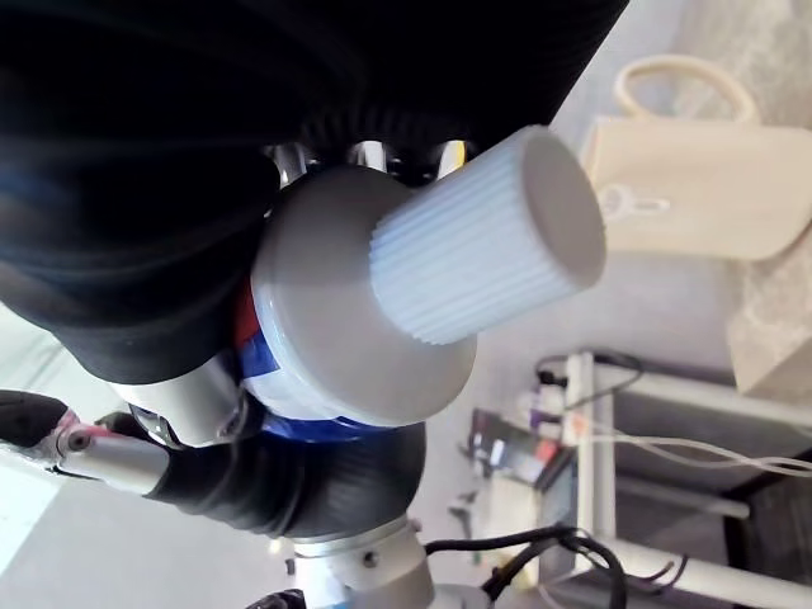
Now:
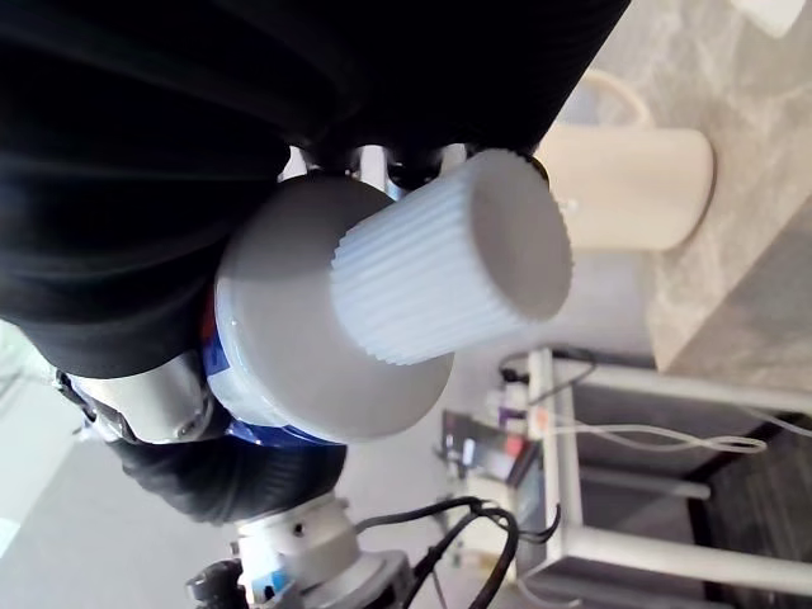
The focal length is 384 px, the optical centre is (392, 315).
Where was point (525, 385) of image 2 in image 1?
[563, 388]
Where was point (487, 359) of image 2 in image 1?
[522, 360]
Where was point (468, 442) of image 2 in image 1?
[498, 442]
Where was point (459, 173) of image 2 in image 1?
moved
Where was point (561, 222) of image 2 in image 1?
moved
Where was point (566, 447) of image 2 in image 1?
[603, 456]
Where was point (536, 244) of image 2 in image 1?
moved
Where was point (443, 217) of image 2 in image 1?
moved
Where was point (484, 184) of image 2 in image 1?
moved
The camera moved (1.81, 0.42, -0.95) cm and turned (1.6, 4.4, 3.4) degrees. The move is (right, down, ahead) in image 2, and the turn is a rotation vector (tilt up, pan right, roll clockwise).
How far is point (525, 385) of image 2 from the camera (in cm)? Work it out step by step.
Match in image 1: (563, 388)
Lens distortion: small
Without the rotation = (563, 388) rotated by (-1.6, -4.4, -3.4) degrees = (534, 388)
Disparity in x = 534 - 525 = 9 px, too small to triangulate
Depth ≈ 96.6 cm
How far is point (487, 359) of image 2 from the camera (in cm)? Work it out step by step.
Match in image 1: (522, 360)
Lens distortion: small
Without the rotation = (522, 360) rotated by (-1.6, -4.4, -3.4) degrees = (493, 363)
Disparity in x = 493 - 487 = 6 px, too small to triangulate
Depth ≈ 110.9 cm
